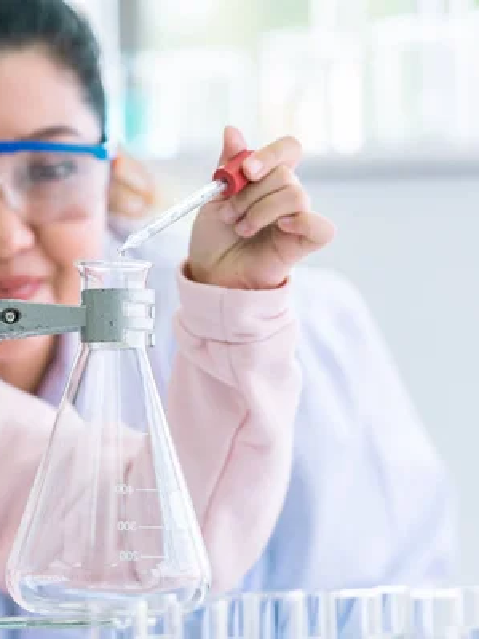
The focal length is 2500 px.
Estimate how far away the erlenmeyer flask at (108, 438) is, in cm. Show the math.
Edges: (110, 259), (108, 616)
Actual span ~ 18.0 cm
Span in pixels = sqrt((110 - 108)**2 + (616 - 259)**2) = 357 px
Distance from the camera = focal length * actual span / span in pixels = 2500 * 18.0 / 357 = 126.1 cm
